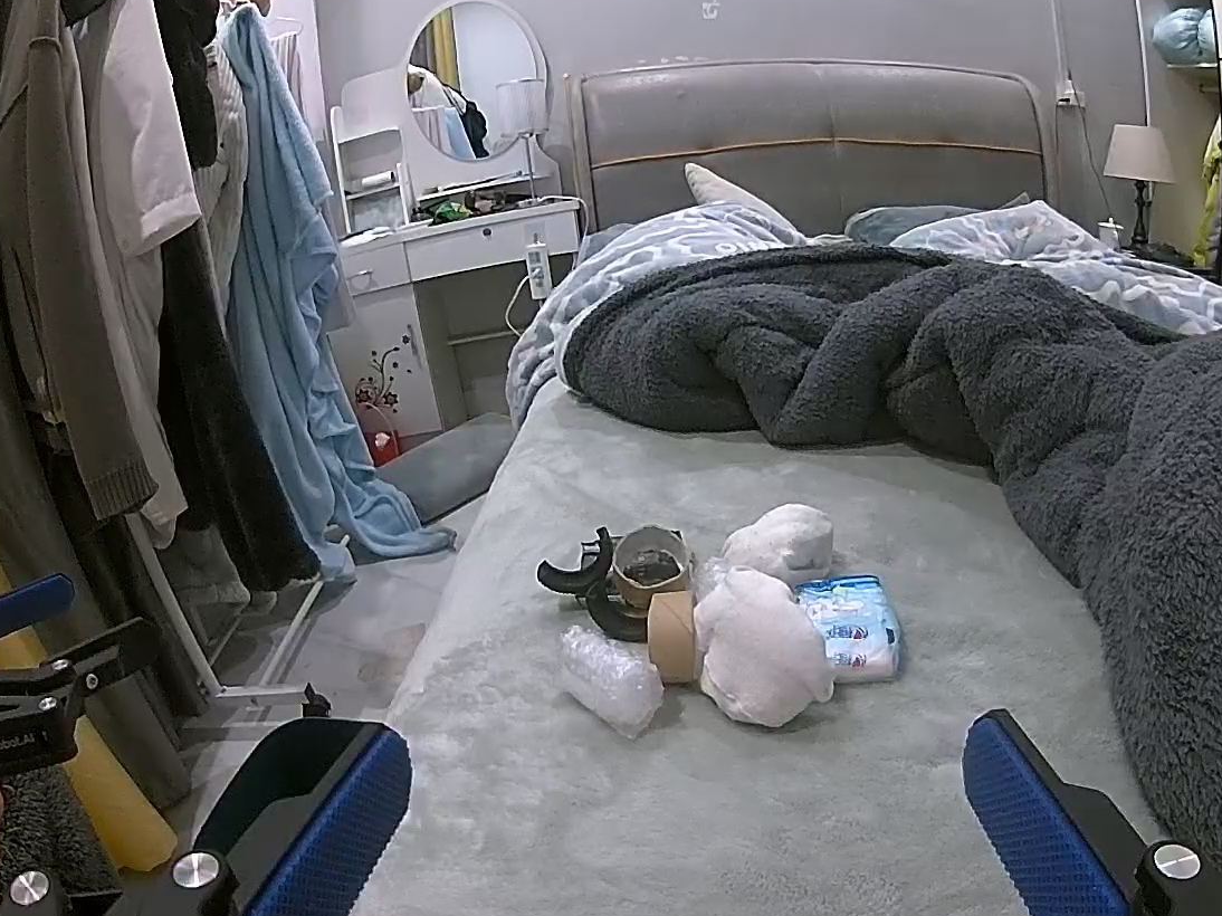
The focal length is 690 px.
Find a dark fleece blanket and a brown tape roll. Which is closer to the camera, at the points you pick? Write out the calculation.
Dark fleece blanket: pixel (1080, 394), depth ≈ 41.1 cm
Brown tape roll: pixel (672, 636), depth ≈ 33.0 cm
Depths: 33.0 < 41.1
Answer: brown tape roll
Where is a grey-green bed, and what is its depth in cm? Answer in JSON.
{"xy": [689, 888], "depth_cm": 23.8}
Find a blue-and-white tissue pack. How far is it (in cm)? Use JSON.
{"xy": [851, 627], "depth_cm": 34.6}
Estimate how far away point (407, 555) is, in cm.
143.5
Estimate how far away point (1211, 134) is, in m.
1.660
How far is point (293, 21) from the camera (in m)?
1.383
